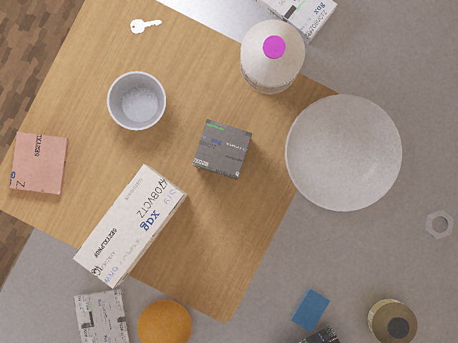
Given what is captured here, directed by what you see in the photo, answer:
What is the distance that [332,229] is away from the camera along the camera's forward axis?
2.554m

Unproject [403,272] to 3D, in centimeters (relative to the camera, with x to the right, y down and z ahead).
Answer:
(26.1, 15.1, 255.3)

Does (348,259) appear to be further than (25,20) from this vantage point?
No

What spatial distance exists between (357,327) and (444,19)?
480mm

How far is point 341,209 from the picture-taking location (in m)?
2.515

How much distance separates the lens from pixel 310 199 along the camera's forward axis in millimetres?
2515

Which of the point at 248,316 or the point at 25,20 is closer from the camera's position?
the point at 248,316

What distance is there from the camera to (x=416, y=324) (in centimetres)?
243.3

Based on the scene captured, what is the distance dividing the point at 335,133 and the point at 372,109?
2.70 inches

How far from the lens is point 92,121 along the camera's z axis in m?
2.557

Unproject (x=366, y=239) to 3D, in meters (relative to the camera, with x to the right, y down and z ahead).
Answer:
(0.205, 0.101, 2.554)

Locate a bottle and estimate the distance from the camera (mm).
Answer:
(391, 321), 2384 mm

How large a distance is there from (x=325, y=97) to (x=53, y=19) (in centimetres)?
92.2

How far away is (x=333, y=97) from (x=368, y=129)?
0.077m

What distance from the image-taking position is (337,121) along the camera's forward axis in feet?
8.367

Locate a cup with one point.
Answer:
[136,100]

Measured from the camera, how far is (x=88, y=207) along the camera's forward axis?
255.5 cm

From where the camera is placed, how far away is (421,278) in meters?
2.552

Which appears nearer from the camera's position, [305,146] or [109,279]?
[109,279]
